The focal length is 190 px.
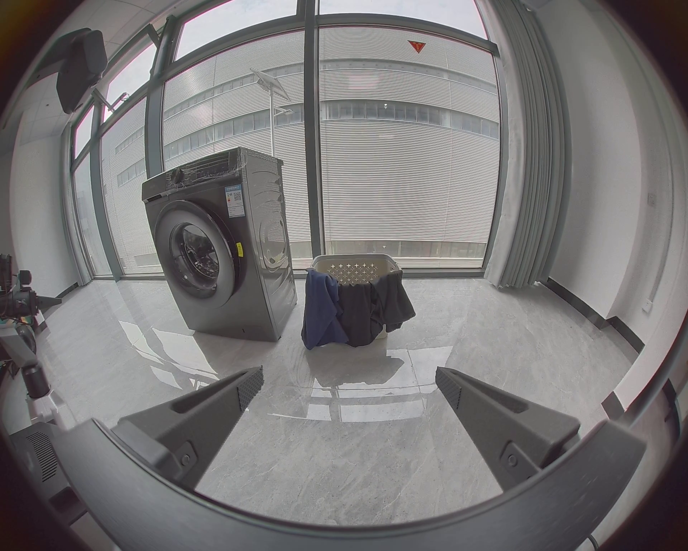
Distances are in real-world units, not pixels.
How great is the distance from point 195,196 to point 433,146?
1461 mm

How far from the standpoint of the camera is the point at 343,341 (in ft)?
2.52

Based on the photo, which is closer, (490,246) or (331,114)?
(331,114)

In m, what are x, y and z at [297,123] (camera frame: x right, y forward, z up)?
(-0.317, 1.039, 1.033)

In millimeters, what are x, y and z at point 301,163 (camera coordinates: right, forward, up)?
(-301, 1164, 777)

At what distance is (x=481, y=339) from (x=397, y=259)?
2.879 feet

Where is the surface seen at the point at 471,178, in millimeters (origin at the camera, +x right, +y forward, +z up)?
(985, 1180, 754)

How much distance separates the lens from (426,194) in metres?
1.26

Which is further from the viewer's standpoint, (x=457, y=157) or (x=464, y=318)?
(x=457, y=157)

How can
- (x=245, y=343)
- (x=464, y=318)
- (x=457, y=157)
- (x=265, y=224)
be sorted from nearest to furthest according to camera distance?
(x=265, y=224), (x=245, y=343), (x=464, y=318), (x=457, y=157)

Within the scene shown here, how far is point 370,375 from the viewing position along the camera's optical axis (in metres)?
0.69

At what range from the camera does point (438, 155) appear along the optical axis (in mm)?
1128

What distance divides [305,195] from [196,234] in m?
0.80

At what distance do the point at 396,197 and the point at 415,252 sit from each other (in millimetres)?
473

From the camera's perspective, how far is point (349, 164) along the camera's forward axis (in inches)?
46.76

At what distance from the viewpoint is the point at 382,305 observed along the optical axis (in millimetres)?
711

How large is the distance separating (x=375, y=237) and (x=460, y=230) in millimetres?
719

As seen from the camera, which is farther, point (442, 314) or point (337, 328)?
point (442, 314)

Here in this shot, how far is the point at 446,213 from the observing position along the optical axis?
1315 mm

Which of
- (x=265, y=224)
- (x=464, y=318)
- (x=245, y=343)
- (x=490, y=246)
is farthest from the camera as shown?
(x=490, y=246)

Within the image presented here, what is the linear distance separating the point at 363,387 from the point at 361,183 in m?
1.24

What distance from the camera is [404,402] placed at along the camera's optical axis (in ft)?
1.87

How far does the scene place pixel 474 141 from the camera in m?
1.05
